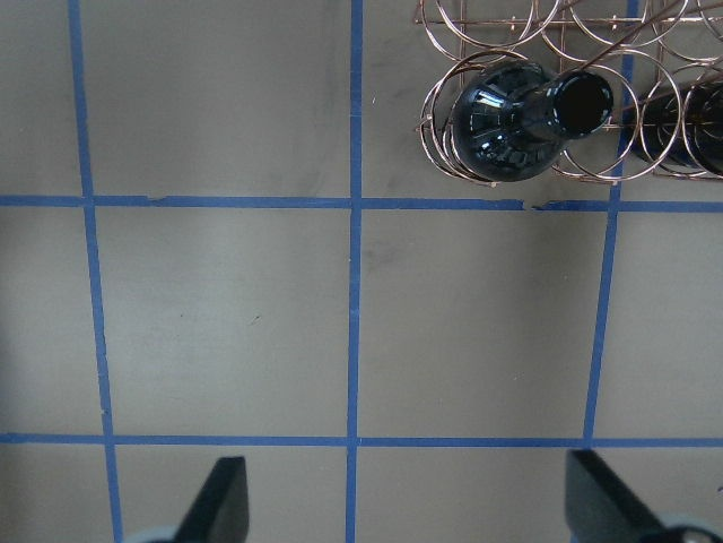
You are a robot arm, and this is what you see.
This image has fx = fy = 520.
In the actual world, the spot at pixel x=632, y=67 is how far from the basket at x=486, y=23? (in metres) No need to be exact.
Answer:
About 0.13 metres, straight-line.
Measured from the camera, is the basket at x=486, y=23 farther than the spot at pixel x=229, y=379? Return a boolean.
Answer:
false
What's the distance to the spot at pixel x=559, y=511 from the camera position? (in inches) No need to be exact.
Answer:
Roughly 21 inches.
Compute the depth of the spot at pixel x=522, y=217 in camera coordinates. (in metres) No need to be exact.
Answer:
About 0.48 metres from the camera.
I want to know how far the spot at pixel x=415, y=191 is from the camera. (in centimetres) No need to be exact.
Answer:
It's roughly 48 centimetres from the lens.
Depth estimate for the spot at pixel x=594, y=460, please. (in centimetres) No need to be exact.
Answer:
Maybe 14 centimetres.
